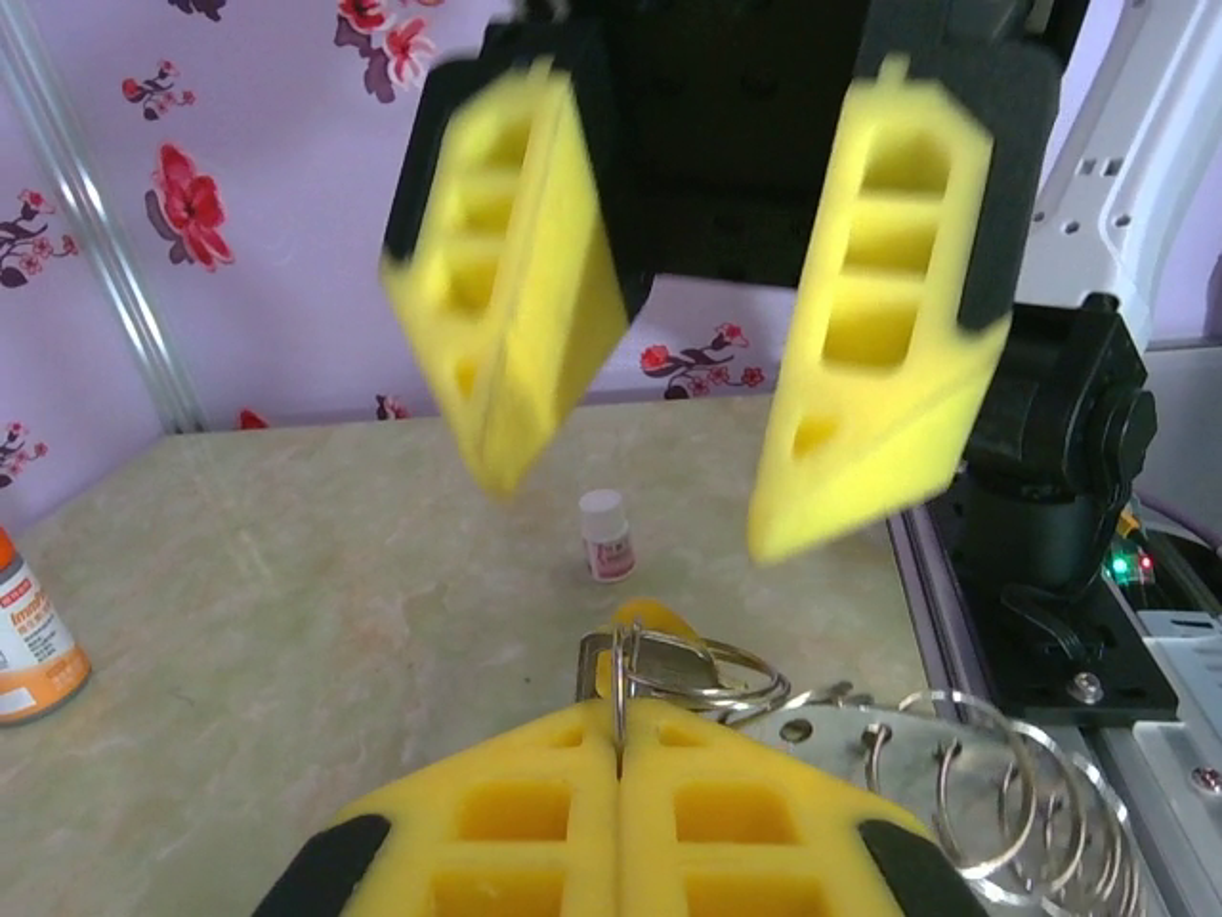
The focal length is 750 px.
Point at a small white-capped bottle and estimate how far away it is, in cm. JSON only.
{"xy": [604, 520], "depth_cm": 44.7}
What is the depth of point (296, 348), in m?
0.787
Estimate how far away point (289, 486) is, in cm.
64.6
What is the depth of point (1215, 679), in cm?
32.7
